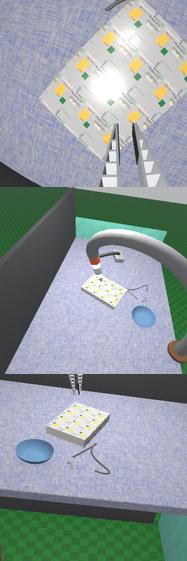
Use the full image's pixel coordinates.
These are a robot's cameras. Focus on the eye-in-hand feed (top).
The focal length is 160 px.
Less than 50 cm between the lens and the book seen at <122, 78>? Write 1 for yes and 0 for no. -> 1
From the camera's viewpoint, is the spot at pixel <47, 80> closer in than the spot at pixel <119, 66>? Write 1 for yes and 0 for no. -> 0
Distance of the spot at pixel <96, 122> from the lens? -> 23.5 cm
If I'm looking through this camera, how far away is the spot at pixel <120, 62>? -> 21.1 cm
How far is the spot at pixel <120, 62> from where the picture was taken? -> 21.1 cm
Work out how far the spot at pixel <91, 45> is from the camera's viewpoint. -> 21.5 cm
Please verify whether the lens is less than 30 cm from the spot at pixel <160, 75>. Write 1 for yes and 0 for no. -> 1
